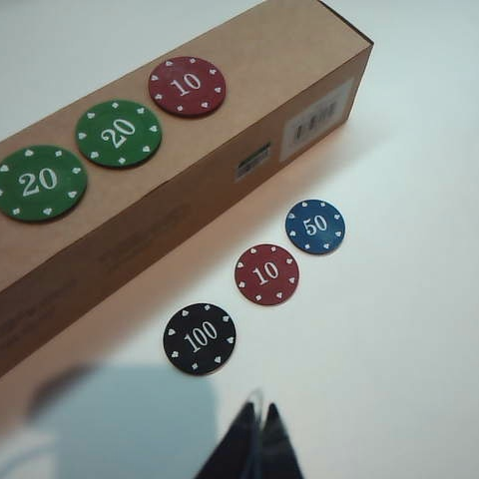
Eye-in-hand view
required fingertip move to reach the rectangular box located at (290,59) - 0.0 cm to the right / 4.5 cm up / 20.8 cm forward.
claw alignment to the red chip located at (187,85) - 5.2 cm to the left / 3.6 cm up.
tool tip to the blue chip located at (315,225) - 20.0 cm.
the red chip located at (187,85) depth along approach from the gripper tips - 17.7 cm.
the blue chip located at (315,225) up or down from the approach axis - Down.
